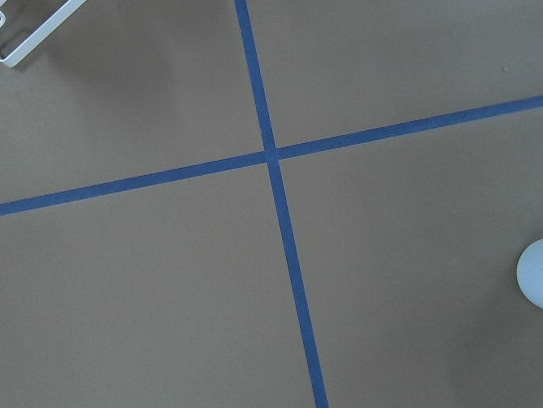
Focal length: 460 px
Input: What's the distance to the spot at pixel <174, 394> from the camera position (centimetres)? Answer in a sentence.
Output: Measured from the camera, the spot at pixel <174, 394> is 37.6 centimetres away.
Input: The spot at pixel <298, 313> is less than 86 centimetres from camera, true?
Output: Yes.
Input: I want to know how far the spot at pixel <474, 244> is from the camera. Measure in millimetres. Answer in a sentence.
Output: The distance between the lens and the spot at pixel <474, 244> is 382 millimetres.
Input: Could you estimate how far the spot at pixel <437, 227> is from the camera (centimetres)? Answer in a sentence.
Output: From where the picture was taken, the spot at pixel <437, 227> is about 38.2 centimetres away.
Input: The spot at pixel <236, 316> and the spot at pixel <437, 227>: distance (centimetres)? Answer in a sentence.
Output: From the spot at pixel <236, 316> to the spot at pixel <437, 227> it is 18.0 centimetres.
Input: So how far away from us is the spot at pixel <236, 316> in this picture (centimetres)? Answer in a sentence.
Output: In camera coordinates, the spot at pixel <236, 316> has a depth of 37.9 centimetres.
